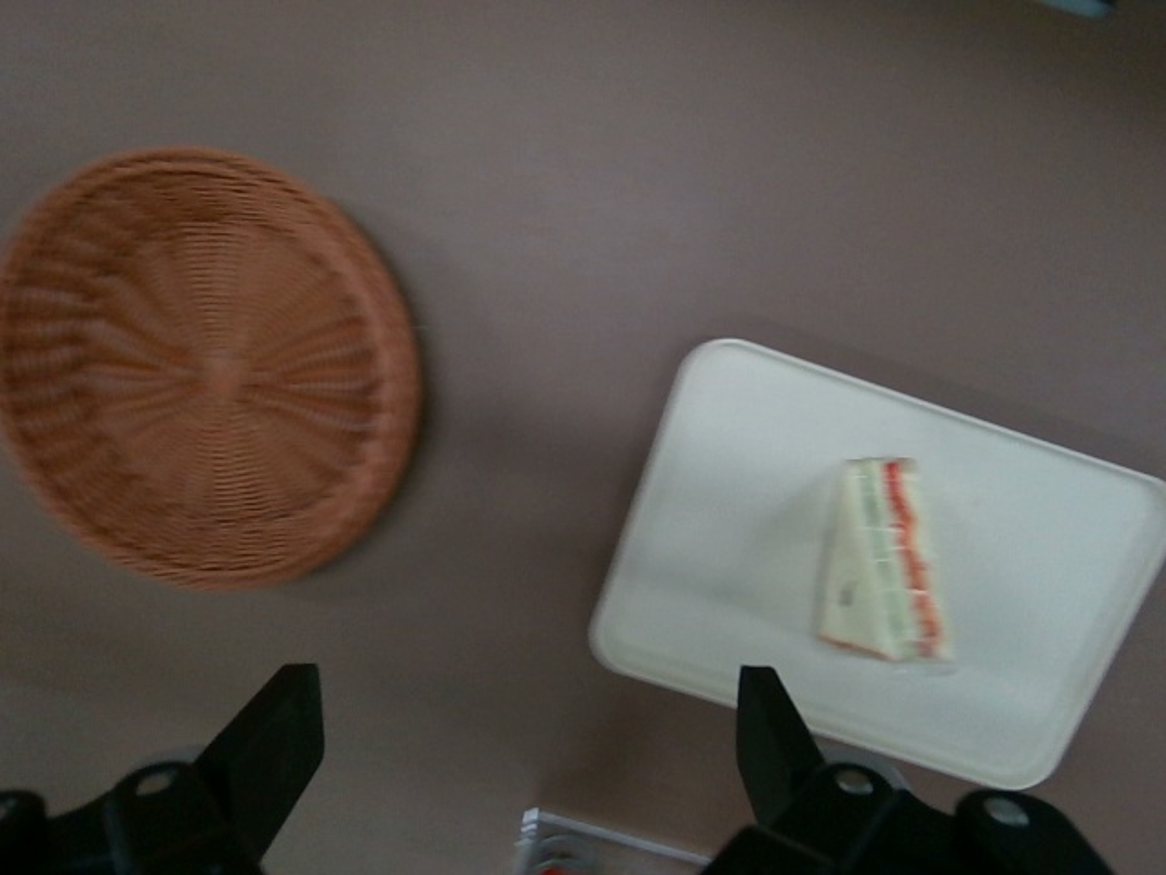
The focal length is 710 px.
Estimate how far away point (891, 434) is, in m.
0.507
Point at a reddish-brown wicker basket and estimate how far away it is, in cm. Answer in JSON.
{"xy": [212, 374], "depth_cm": 50.5}
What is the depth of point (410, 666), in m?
0.553
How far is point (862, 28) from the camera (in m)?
0.460
